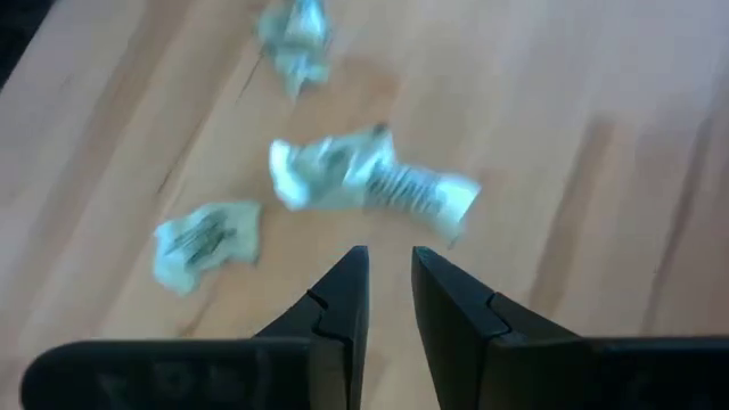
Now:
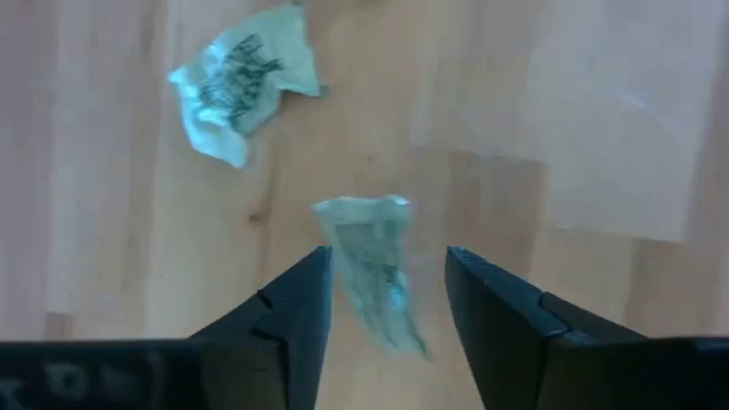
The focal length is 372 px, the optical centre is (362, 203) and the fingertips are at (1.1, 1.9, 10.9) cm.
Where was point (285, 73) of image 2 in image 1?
[236, 240]
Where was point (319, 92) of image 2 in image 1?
[255, 259]
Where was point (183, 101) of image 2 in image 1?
[161, 244]
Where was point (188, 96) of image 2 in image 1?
[166, 241]
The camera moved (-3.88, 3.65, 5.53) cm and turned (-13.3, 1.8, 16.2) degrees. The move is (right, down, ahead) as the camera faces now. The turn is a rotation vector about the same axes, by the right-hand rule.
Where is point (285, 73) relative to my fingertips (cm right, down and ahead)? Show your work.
Same point in image 1: (236, 240)
Lens distortion: small
Corrected for the turn = (236, 240) rotated by (13.3, -1.8, -16.2) degrees = (227, 190)
Parallax in y = 190 - 73 = 117 px
Pixels from centre = 190 - 203 = -13 px
Depth = (focal length * move down - pixels from centre * move ahead) / parallax = (372 * 3.65 - (-13) * 5.53) / 117 = (1357.8 - (-71.89)) / 117 = 1429.69 / 117 = 12.2 cm
Right of the camera = (x - centre x) * depth / focal length = (285 - 362) * 12.2 / 372 = -2.5 cm
Down from the camera = (y - centre y) * depth / focal length = (73 - 203) * 12.2 / 372 = -4.3 cm
From the fingertips = (right, down, depth) - fingertips = (-2.5, -4.3, 12.2) - (1.1, 1.9, 10.9) = (-3.6, -6.2, 1.3) cm
If I closed now, would that point be between the fingertips? no
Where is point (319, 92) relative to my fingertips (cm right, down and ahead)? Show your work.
Same point in image 1: (255, 259)
Lens distortion: small
Corrected for the turn = (255, 259) rotated by (13.3, -1.8, -16.2) degrees = (252, 202)
Parallax in y = 202 - 92 = 110 px
Pixels from centre = 202 - 203 = -1 px
Depth = (focal length * move down - pixels from centre * move ahead) / parallax = (372 * 3.65 - (-1) * 5.53) / 110 = (1357.8 - (-5.53)) / 110 = 1363.33 / 110 = 12.4 cm
Right of the camera = (x - centre x) * depth / focal length = (319 - 362) * 12.4 / 372 = -1.4 cm
Down from the camera = (y - centre y) * depth / focal length = (92 - 203) * 12.4 / 372 = -3.7 cm
From the fingertips = (right, down, depth) - fingertips = (-1.4, -3.7, 12.4) - (1.1, 1.9, 10.9) = (-2.5, -5.6, 1.5) cm
If I closed now, would that point be between the fingertips? no
